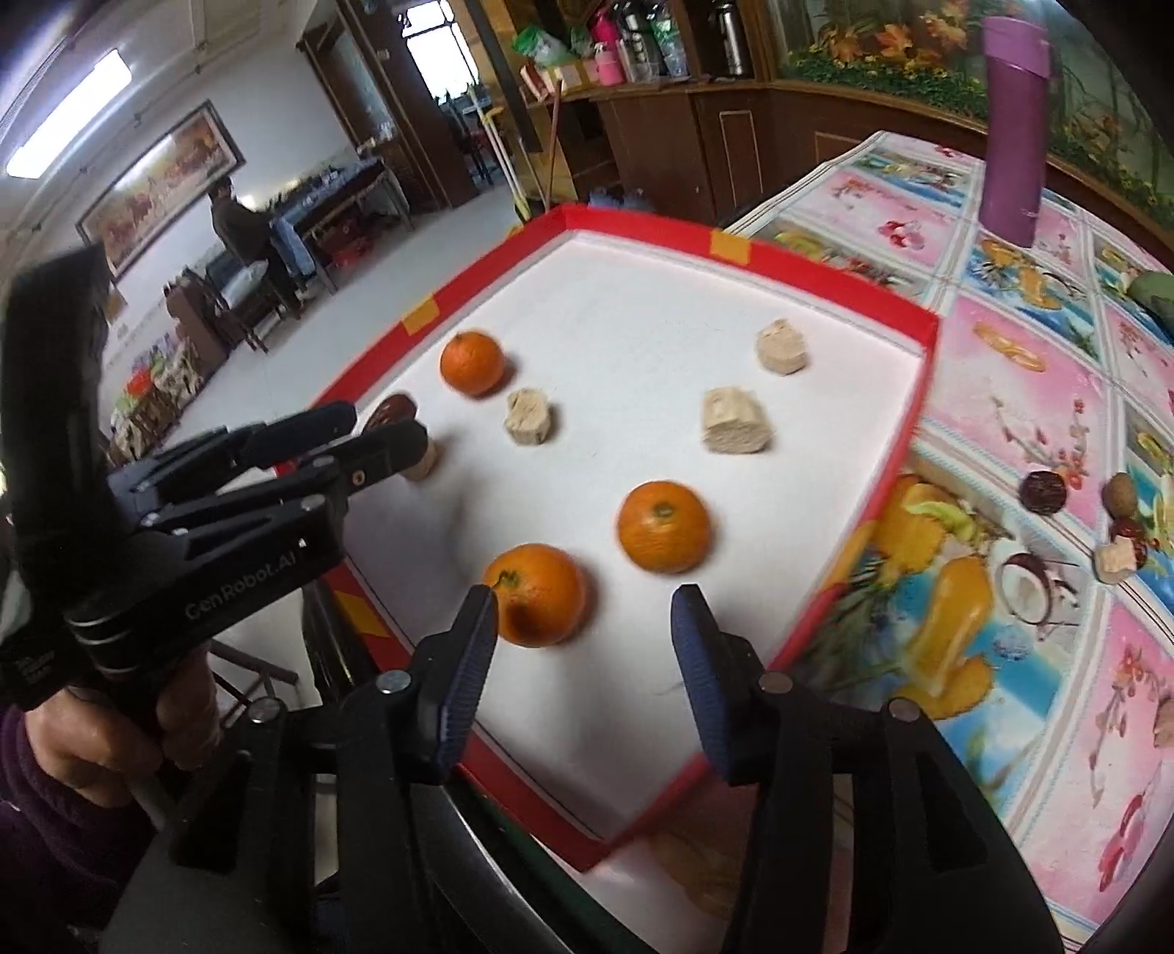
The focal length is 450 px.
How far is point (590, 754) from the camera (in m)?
0.130
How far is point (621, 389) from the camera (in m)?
0.207
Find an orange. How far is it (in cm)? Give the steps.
Location: (540, 588)
Edges: (522, 544), (554, 644)
Size in the image = sqrt((554 - 522)^2 + (644 - 544)^2) = 105 px
Physical size: about 3.3 cm
Depth = focal length * physical size / size in the image = 450 * 3.3 / 105 = 14.1 cm
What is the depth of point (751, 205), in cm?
29.1
